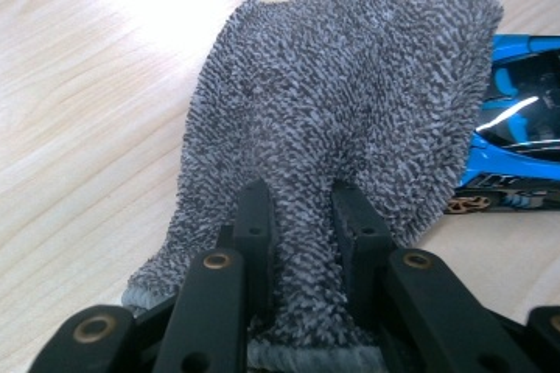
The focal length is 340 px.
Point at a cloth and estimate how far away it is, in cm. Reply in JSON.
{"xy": [341, 117], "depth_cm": 9.7}
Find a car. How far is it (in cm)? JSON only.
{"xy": [534, 117], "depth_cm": 11.2}
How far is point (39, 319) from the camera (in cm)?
12.3
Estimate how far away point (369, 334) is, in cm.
7.6
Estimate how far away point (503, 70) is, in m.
0.121
